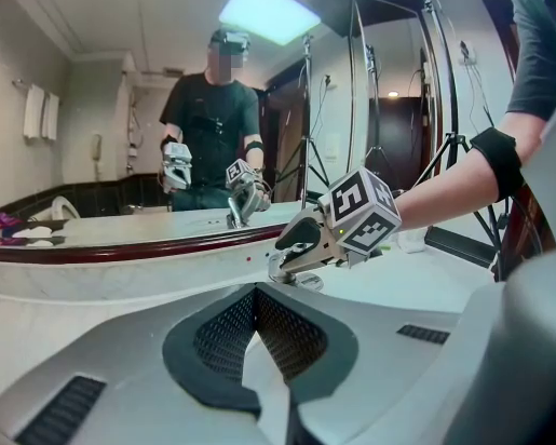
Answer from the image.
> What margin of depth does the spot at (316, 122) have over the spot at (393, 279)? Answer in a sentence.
From the camera, the spot at (316, 122) is more distant than the spot at (393, 279) by 21.5 inches.
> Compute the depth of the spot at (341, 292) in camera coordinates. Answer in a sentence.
In camera coordinates, the spot at (341, 292) has a depth of 15.4 inches.
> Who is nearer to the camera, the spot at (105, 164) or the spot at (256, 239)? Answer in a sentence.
Of the spot at (105, 164) and the spot at (256, 239), nearest the camera position is the spot at (256, 239).
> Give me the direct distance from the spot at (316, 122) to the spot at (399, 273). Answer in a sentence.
The spot at (316, 122) and the spot at (399, 273) sit about 39.1 inches from each other.
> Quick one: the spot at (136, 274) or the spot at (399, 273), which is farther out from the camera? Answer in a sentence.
Out of the spot at (399, 273) and the spot at (136, 274), the one further from the camera is the spot at (399, 273).
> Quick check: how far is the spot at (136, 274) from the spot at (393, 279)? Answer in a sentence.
The actual distance between the spot at (136, 274) and the spot at (393, 279) is close to 25.3 inches.
